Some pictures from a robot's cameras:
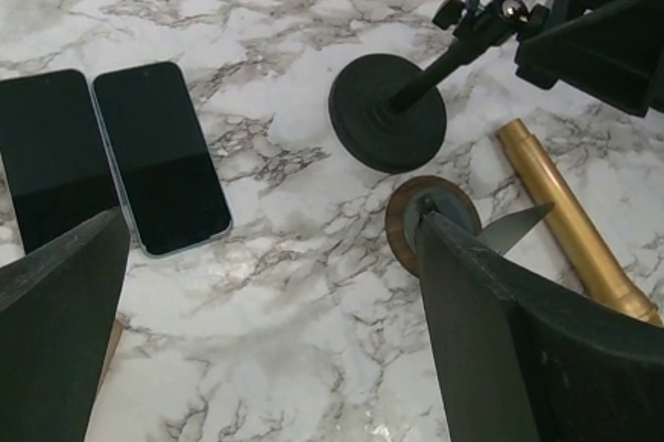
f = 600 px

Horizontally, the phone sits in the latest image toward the left.
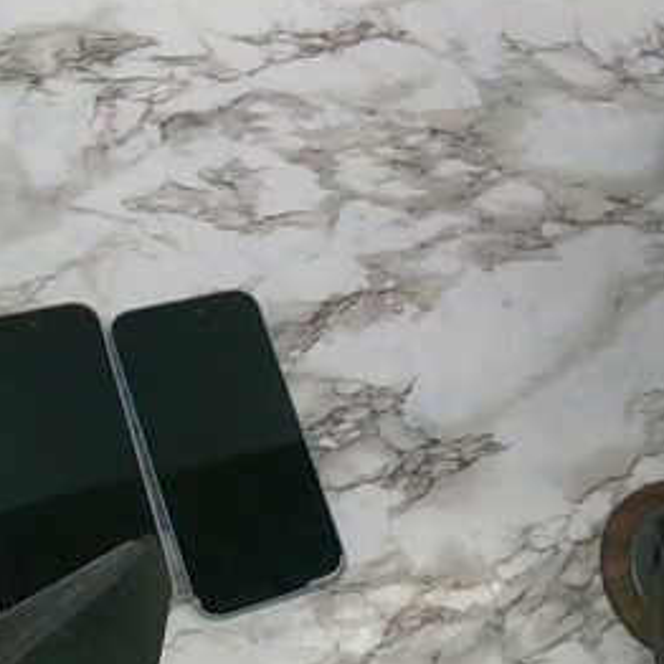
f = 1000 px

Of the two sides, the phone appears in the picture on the left.
